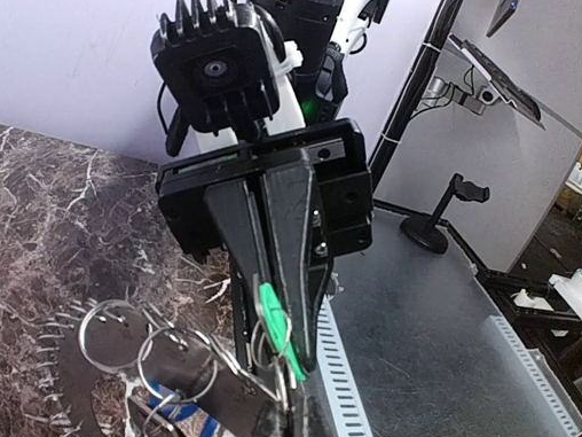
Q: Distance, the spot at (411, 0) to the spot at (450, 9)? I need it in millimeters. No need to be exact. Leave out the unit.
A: 78
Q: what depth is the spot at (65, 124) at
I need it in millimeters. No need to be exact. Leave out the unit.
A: 653
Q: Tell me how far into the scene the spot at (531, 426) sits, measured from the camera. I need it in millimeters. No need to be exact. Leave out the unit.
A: 404
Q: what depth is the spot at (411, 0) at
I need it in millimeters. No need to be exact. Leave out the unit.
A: 634
